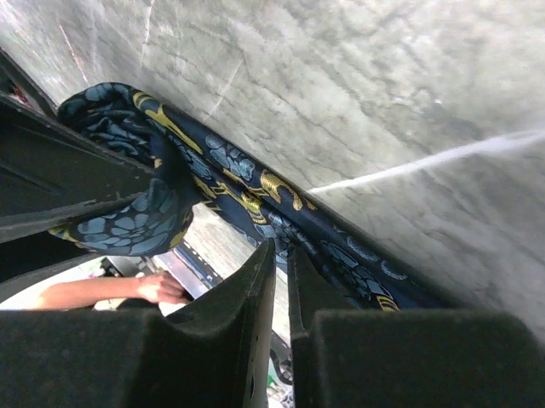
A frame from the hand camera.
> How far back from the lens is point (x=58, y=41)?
Approx. 229 mm
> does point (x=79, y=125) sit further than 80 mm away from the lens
Yes
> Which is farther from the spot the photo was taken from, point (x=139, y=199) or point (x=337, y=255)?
Point (x=139, y=199)
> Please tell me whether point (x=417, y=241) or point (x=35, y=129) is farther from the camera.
Point (x=35, y=129)
